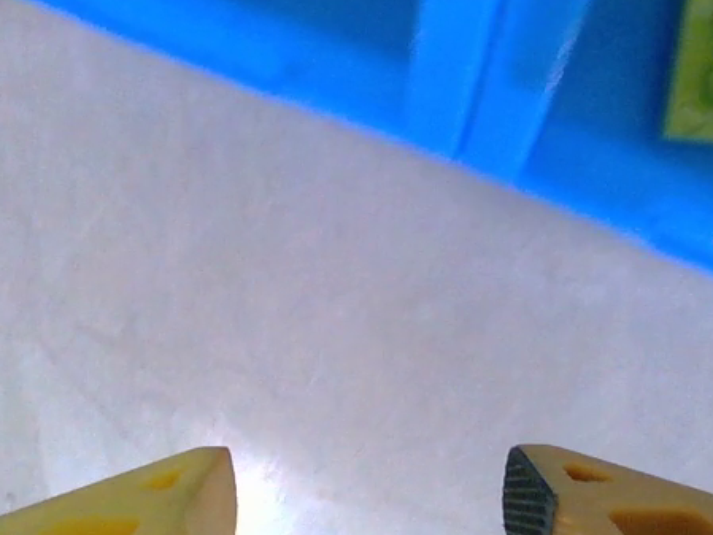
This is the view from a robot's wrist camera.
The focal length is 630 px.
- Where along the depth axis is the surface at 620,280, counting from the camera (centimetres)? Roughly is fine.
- 17 cm
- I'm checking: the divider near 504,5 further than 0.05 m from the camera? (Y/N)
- Y
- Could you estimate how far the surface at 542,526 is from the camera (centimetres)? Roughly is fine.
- 8 cm
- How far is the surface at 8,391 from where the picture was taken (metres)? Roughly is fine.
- 0.22 m
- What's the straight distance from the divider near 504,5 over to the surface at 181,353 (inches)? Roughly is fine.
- 6 in
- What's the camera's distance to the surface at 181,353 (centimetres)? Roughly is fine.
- 21 cm
